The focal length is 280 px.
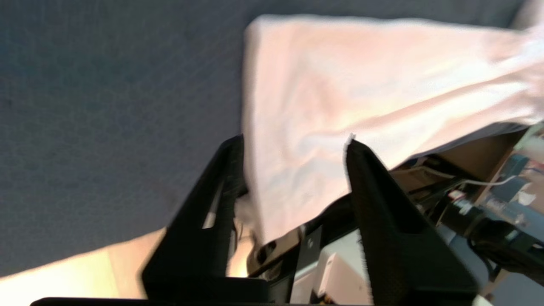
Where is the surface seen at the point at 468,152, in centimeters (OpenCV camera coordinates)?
(76.3, -1.6, 106.0)

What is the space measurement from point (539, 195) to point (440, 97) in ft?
3.454

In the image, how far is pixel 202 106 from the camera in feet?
0.591

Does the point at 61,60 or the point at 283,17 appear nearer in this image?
the point at 61,60

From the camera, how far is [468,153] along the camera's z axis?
3.478ft

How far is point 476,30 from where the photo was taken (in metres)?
0.302

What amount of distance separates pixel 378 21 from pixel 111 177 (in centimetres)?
22.7

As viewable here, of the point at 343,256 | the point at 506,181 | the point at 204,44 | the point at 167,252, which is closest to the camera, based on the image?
the point at 167,252

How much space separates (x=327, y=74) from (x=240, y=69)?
0.073 m

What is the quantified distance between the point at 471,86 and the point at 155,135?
37.1 cm

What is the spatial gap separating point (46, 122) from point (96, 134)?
0.022 metres

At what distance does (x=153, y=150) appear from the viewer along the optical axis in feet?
0.578

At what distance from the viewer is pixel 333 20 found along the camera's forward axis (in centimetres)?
19.7

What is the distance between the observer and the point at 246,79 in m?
0.186

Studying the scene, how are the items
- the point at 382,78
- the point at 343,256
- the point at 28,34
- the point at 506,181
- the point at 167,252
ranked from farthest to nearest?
the point at 506,181, the point at 343,256, the point at 382,78, the point at 28,34, the point at 167,252

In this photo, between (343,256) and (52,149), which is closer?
(52,149)

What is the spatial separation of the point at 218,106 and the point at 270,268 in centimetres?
34.4

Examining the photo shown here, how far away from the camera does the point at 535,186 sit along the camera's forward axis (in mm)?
1004

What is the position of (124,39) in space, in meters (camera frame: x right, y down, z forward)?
(-0.071, -0.057, 0.133)

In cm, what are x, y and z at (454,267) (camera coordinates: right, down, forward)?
(5.0, 3.0, 7.4)

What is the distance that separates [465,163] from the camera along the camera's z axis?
1.063 m

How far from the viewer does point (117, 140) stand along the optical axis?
15.7 centimetres

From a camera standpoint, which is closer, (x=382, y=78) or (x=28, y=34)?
(x=28, y=34)
